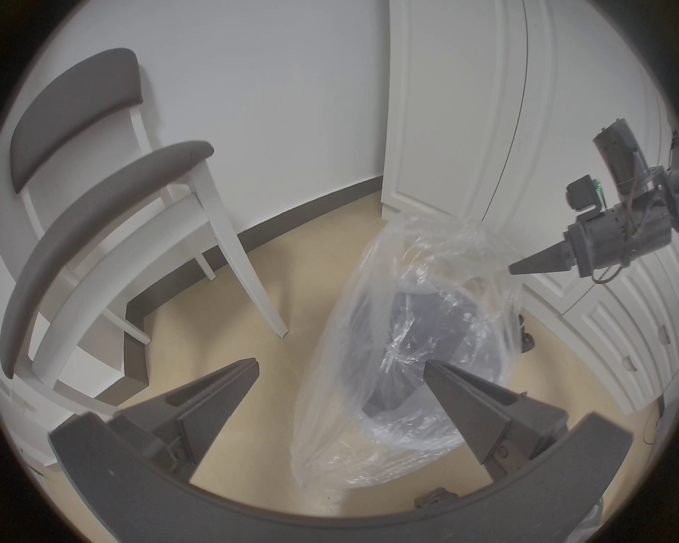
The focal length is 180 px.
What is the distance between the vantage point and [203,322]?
474 millimetres

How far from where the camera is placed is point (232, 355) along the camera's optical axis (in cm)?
41.4

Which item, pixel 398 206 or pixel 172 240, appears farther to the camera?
pixel 398 206

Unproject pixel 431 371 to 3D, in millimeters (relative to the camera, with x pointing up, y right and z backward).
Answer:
(-52, 48, -82)

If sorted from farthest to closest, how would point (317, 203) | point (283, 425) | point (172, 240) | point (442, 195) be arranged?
point (317, 203), point (442, 195), point (283, 425), point (172, 240)

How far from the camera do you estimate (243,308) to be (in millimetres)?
510

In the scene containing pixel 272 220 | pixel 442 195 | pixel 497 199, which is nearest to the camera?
pixel 497 199

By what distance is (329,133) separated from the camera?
2.014ft

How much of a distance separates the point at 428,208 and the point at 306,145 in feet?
1.649

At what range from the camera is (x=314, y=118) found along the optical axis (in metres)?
0.537

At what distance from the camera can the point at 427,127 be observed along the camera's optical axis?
427mm

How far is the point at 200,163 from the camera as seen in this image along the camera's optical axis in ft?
0.492

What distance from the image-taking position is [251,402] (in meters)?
0.338

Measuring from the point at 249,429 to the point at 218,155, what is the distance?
719 millimetres

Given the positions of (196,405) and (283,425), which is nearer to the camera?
(196,405)

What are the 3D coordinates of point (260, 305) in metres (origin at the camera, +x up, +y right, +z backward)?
(-0.065, -0.154, -0.335)

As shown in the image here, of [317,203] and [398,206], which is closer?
[398,206]

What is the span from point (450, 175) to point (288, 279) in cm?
61.1

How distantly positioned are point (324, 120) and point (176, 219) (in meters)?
0.665

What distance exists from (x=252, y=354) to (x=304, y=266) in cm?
32.9

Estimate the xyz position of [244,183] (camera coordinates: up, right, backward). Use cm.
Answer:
(29.6, -31.7, -52.9)

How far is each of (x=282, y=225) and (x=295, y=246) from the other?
118 mm

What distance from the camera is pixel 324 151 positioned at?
2.142ft
